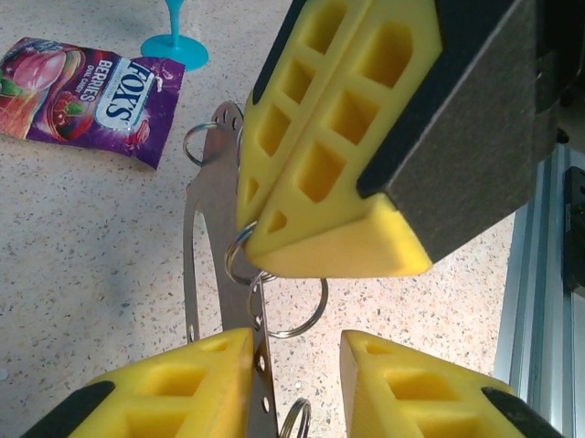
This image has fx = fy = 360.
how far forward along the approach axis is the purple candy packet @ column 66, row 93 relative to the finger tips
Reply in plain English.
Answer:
Measured along the approach axis, the fingertips are short of the purple candy packet @ column 66, row 93 by 24.2 cm.
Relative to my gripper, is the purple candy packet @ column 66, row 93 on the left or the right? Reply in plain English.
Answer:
To reach the purple candy packet @ column 66, row 93, the hand has to go left.
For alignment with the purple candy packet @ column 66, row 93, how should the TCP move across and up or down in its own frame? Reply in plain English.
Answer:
In the gripper's frame, pointing the fingers straight at the purple candy packet @ column 66, row 93 calls for a shift of 19.7 cm left and 3.2 cm up.
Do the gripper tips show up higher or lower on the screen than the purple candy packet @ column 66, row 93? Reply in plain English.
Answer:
In the frame, the gripper tips appear lower than the purple candy packet @ column 66, row 93.
